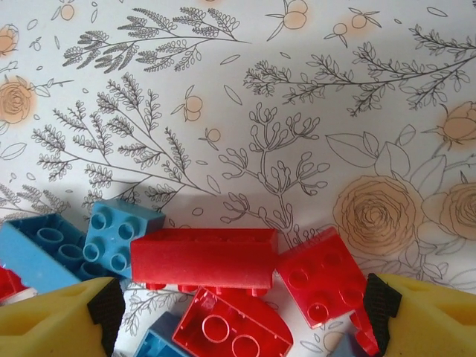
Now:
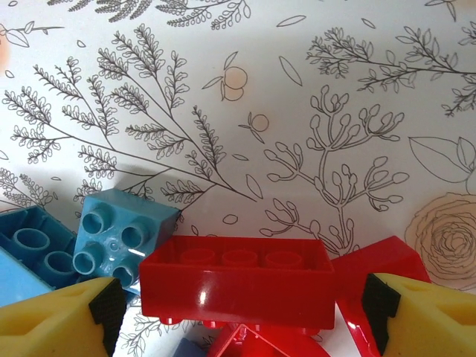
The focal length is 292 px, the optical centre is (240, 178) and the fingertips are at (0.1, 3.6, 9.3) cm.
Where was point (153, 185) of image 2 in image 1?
[139, 190]
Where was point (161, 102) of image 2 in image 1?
[142, 126]
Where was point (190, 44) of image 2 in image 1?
[160, 83]
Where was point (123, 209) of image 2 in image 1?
[119, 211]
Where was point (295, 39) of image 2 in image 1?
[234, 72]
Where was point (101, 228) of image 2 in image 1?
[104, 225]
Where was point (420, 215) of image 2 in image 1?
[343, 195]
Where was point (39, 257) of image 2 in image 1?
[55, 247]
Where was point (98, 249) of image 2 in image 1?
[101, 242]
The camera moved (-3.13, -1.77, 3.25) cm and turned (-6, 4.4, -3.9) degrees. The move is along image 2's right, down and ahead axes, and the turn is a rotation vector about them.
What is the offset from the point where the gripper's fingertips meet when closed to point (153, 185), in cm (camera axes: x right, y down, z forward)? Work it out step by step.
Same point in image 1: (139, 190)
Lens distortion: small
With the camera's turn undone = (139, 190) rotated by (6, -4.4, 3.9) degrees = (113, 151)
Shift in x = 113 - 153 = -40 px
Pixels from centre = 113 - 240 = -127 px
Depth = (focal length · move right - pixels from centre · move ahead) / shift = (292 · (-3.13) - (-127) · 3.25) / (-40) = (-913.96 - (-412.75)) / (-40) = -501.21 / (-40) = 12.5 cm
Right of the camera = (x - centre x) · depth / focal length = (153 - 240) · 12.5 / 292 = -3.7 cm
Down from the camera = (y - centre y) · depth / focal length = (185 - 178) · 12.5 / 292 = 0.3 cm
Offset = (right, down, depth) - fingertips = (-3.7, 0.3, 12.5) - (0.1, 3.6, 9.3) = (-3.8, -3.3, 3.2) cm
Between the fingers? no
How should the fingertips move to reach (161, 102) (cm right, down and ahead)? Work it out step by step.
Same point in image 1: (142, 126)
Lens distortion: small
With the camera's turn undone = (142, 126) rotated by (6, -4.4, 3.9) degrees = (118, 84)
Shift in x = 118 - 161 = -43 px
Pixels from centre = 118 - 240 = -122 px
Depth = (focal length · move right - pixels from centre · move ahead) / shift = (292 · (-3.13) - (-122) · 3.25) / (-43) = (-913.96 - (-396.5)) / (-43) = -517.46 / (-43) = 12.0 cm
Right of the camera = (x - centre x) · depth / focal length = (161 - 240) · 12.0 / 292 = -3.2 cm
Down from the camera = (y - centre y) · depth / focal length = (102 - 178) · 12.0 / 292 = -3.1 cm
Offset = (right, down, depth) - fingertips = (-3.2, -3.1, 12.0) - (0.1, 3.6, 9.3) = (-3.3, -6.7, 2.7) cm
Between the fingers? no
